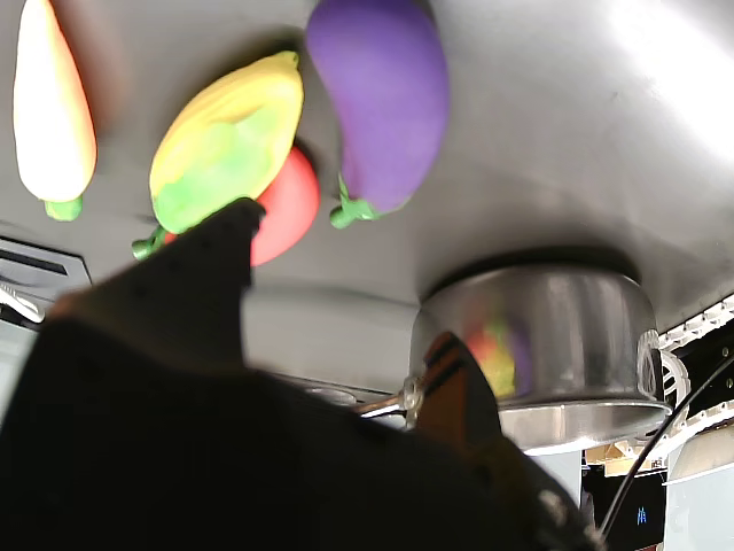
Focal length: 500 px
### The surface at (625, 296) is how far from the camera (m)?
0.278 meters.

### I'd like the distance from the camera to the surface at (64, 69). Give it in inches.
6.4 inches.

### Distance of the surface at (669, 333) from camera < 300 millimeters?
Nope.

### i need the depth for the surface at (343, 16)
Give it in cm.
14.4 centimeters.

